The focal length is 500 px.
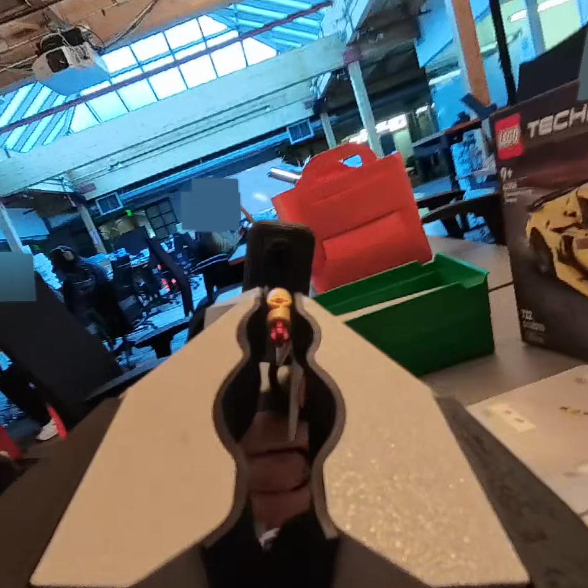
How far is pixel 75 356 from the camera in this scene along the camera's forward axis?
133.2cm

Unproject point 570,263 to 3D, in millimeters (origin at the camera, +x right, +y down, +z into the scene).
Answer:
(268, -23, 497)

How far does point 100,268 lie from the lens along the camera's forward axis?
4431 millimetres

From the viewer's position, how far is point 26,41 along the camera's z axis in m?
4.746

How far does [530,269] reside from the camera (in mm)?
556

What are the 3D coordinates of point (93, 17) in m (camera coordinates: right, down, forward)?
(-1.831, -2.463, 4.904)

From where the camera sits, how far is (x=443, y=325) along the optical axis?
59.3 cm

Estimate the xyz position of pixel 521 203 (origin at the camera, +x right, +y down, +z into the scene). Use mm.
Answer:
(239, -88, 544)

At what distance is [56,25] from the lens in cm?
476.0

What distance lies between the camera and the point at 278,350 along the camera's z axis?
0.689 ft

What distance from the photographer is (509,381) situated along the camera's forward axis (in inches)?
20.66

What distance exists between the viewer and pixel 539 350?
575mm
